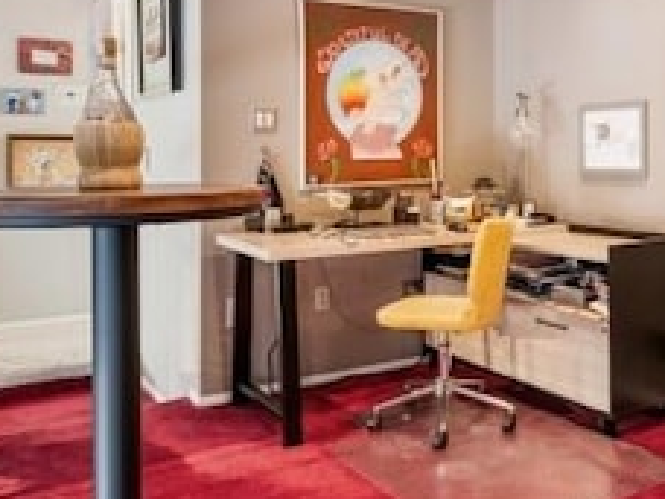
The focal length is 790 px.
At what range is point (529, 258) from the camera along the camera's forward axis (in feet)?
12.7

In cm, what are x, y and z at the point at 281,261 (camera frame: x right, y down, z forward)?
(-17, 3, 314)

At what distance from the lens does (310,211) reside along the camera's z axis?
4.00 m

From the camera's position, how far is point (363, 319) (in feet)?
13.7

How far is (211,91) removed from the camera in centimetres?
374

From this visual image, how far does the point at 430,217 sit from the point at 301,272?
74cm

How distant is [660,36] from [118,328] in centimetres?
283

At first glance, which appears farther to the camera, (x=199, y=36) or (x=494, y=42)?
(x=494, y=42)

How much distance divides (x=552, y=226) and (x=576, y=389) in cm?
91

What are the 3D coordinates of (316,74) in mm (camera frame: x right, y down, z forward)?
(-60, -890, 3926)

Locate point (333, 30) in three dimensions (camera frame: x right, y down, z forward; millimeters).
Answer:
(25, -1123, 3943)

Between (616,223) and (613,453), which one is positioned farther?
(616,223)

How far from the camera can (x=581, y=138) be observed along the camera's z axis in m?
3.83

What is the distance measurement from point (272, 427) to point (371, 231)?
0.97 metres

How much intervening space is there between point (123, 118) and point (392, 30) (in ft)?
9.39

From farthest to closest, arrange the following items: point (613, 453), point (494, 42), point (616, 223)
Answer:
point (494, 42)
point (616, 223)
point (613, 453)

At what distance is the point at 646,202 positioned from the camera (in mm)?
3499

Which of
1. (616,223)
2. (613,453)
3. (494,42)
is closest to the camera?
(613,453)

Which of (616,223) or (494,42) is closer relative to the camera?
(616,223)

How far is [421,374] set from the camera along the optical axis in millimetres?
4180

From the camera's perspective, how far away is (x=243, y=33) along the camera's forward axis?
3.76 meters

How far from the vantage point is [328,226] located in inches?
154

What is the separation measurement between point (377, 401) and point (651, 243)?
1465 mm
